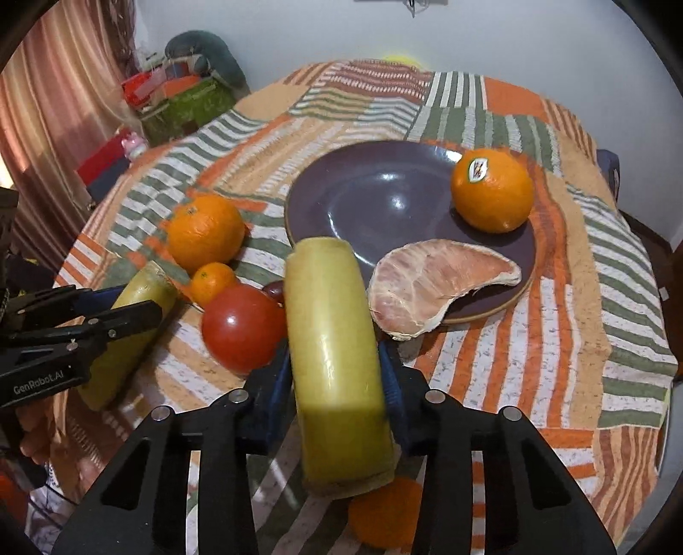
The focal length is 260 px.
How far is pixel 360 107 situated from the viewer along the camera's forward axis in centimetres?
33.7

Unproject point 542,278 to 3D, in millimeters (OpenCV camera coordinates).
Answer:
(154, -4, 151)

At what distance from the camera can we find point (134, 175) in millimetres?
279

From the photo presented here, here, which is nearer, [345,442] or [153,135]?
[345,442]

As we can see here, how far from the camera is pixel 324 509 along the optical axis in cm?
9.3

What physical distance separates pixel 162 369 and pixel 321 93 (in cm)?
44.5

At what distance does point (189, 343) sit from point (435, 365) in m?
0.152

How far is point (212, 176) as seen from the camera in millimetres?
258

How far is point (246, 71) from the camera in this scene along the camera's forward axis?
1103 millimetres

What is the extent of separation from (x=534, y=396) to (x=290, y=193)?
0.717 ft

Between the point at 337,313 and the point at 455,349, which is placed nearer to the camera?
the point at 337,313

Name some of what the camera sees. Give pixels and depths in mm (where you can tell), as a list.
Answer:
- red tomato (241, 327): 120 mm
- peeled pomelo segment (431, 282): 124 mm
- purple plate (376, 201): 205 mm
- small dark fruit (273, 289)

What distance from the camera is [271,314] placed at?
0.126m

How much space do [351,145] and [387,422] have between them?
0.230 meters

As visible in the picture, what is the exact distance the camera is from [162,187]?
0.874ft

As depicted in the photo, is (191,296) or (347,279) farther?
(191,296)

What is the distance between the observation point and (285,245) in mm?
192

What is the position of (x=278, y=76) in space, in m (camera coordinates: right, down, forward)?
(-0.310, -1.144, 1.110)
